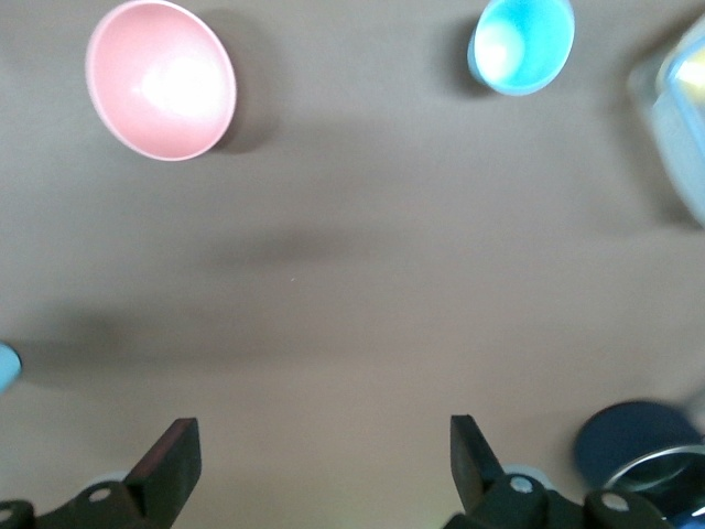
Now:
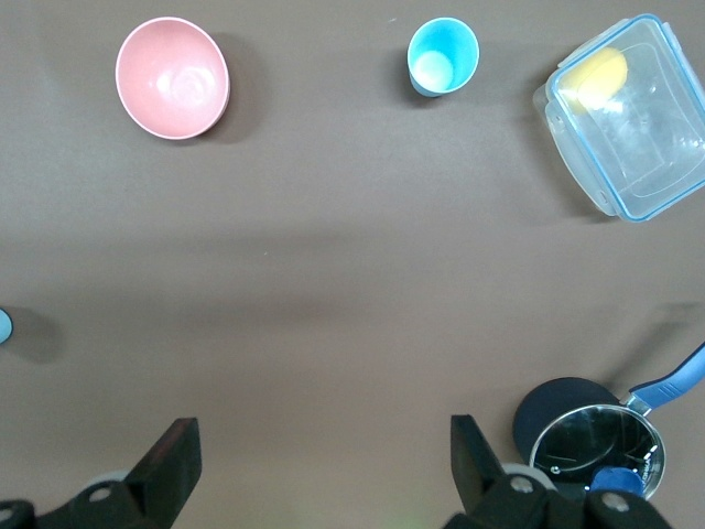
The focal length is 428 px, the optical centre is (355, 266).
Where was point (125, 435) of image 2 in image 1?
hidden
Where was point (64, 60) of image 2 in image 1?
[23, 55]
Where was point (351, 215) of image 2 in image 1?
[393, 233]
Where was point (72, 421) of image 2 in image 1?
[101, 449]
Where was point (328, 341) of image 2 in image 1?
[369, 368]
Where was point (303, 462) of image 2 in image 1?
[345, 482]
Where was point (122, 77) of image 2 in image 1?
[99, 83]
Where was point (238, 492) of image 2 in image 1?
[279, 509]
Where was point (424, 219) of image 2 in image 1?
[481, 235]
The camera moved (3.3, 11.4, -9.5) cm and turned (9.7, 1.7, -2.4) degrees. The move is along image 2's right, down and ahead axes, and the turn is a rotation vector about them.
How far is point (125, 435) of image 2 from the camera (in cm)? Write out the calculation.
In image 1: hidden, so can't triangulate
Depth ≈ 65.8 cm
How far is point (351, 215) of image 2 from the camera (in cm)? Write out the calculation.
In image 1: (393, 233)
Lens distortion: small
Corrected for the turn = (393, 233) rotated by (-9.7, -1.7, 2.4) degrees = (380, 307)
Disparity in y = 307 - 215 = 92 px
Pixels from centre = 307 - 266 = 41 px
Depth = (focal length × move down - pixels from centre × move ahead) / disparity = (428 × 11.4 - 41 × (-9.5)) / 92 = (4879.2 - (-389.5)) / 92 = 5268.7 / 92 = 57.3 cm
